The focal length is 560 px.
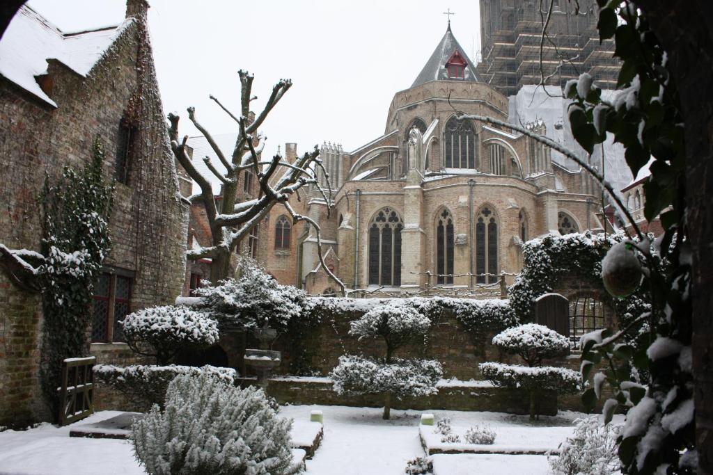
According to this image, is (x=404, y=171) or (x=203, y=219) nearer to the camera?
(x=203, y=219)

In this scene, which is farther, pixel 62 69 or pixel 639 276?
pixel 62 69

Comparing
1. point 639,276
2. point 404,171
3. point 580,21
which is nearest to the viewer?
point 639,276

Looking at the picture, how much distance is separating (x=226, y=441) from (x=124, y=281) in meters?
8.52

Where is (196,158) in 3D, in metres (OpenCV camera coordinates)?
(-7.65, -3.78, 26.66)

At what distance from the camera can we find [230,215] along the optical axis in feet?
48.0

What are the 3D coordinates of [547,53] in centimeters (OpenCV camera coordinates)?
(1555, -1496, 4553)

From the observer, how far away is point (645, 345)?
2.38 m

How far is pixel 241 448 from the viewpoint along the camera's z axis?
14.8 ft

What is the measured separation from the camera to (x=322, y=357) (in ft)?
48.2

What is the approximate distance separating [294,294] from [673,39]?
13174mm

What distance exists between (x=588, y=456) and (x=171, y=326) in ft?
23.9

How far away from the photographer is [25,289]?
8.95 meters

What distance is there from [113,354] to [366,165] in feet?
89.0

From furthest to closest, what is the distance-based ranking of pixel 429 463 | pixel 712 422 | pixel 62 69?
pixel 62 69 → pixel 429 463 → pixel 712 422

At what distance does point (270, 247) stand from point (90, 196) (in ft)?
82.1

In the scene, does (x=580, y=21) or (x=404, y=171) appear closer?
(x=404, y=171)

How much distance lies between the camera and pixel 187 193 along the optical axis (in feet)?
74.7

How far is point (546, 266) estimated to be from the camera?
48.5 feet

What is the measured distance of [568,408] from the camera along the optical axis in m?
13.7

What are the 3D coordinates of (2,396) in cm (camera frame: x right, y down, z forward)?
(-534, 240, 845)

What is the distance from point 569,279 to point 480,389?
4.16m

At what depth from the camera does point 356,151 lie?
37031mm
